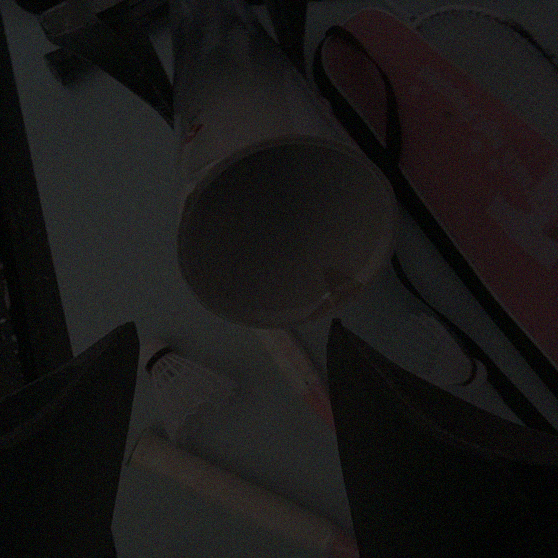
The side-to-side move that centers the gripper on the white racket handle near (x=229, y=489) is 3mm left.
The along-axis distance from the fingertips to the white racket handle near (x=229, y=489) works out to 32mm.
